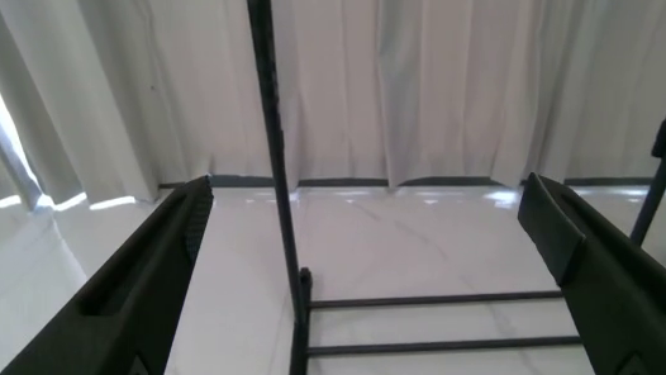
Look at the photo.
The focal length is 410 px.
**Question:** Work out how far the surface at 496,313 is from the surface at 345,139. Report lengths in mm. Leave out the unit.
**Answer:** 769

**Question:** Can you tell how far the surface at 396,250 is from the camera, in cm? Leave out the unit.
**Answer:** 122.8

